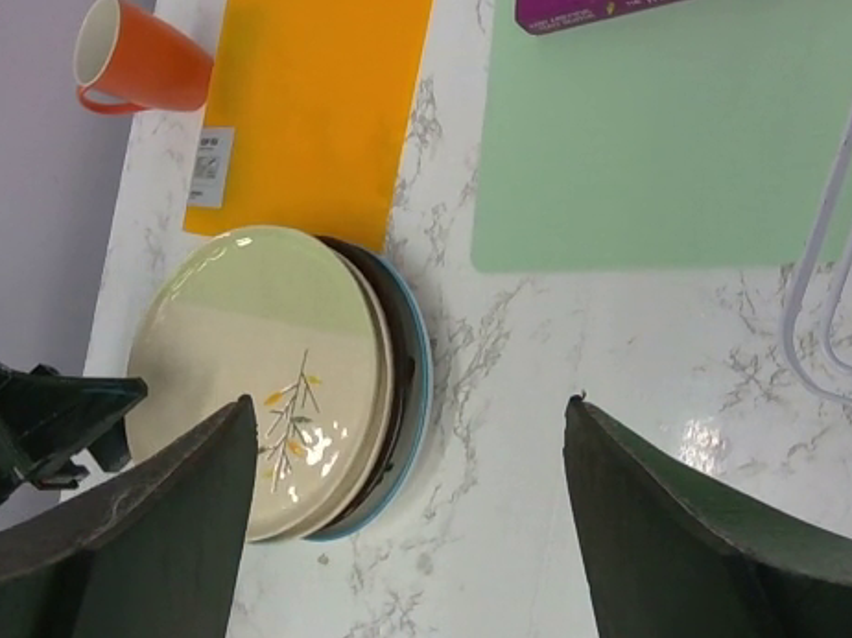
Of the two upright gridlines in a rule-of-thirds overlay, which one, left or right, is more distant from the plate at pixel (264, 316)?
A: left
B: right
B
Suppose the image is mirrored across its vertical midline. Is the orange mug then right or left of centre?
A: left
B: right
B
In a top-bottom mirrored copy of this photo, which side shows the orange mug, right or left?
A: left
B: right
A
